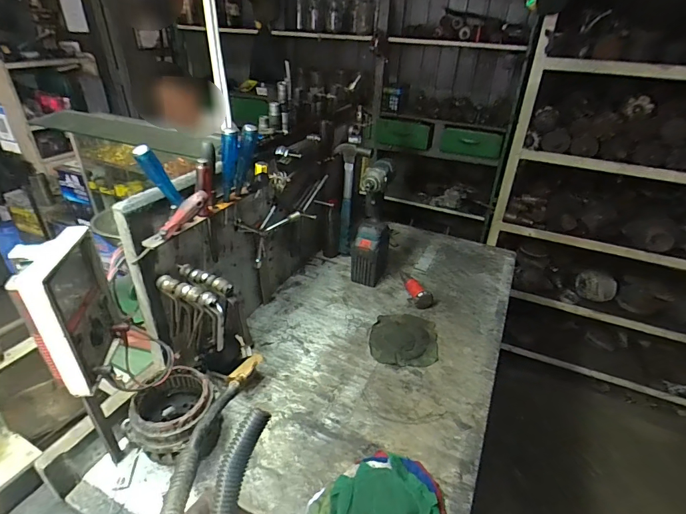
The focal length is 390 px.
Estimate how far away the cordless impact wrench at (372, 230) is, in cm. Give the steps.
Opposite edges: (379, 159), (365, 286)
Physical span parallel to the image plane ≈ 34.7 cm
Apparent span = √((379 - 365)² + (286 - 159)²) = 128 px
Depth = focal length × physical span / apparent span = 390 × 34.7 / 128 = 105.7 cm
